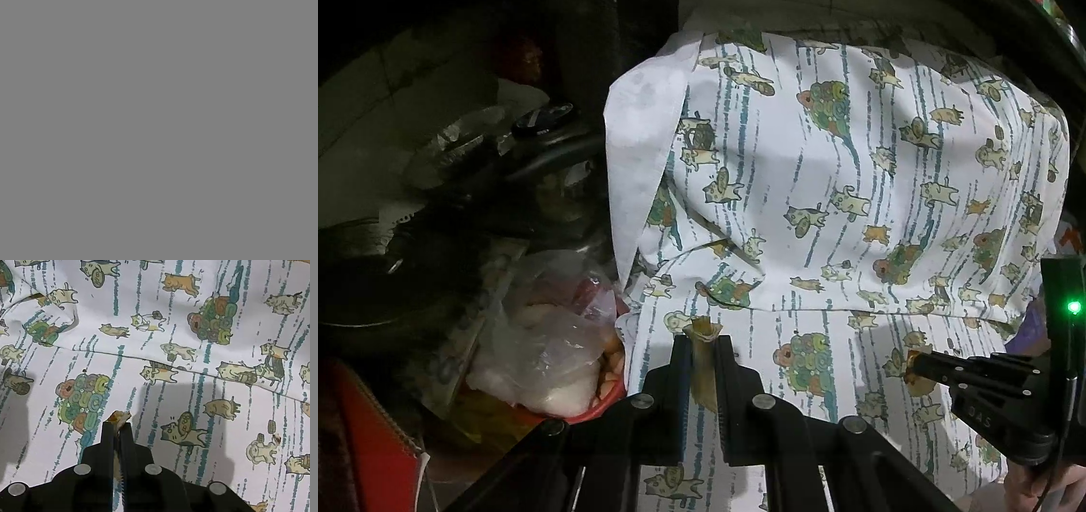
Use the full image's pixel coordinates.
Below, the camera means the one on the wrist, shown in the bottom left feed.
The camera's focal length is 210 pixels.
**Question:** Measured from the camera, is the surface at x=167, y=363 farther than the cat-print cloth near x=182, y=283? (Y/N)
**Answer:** Y.

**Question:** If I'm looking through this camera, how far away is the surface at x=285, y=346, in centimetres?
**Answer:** 23.1 cm.

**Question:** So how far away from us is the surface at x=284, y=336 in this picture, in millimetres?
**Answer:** 219 mm.

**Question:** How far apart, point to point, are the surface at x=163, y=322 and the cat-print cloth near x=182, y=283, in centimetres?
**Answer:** 6.5 cm.

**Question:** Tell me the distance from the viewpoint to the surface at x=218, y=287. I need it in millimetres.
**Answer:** 206 mm.

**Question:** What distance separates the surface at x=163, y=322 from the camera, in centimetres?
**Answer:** 27.1 cm.

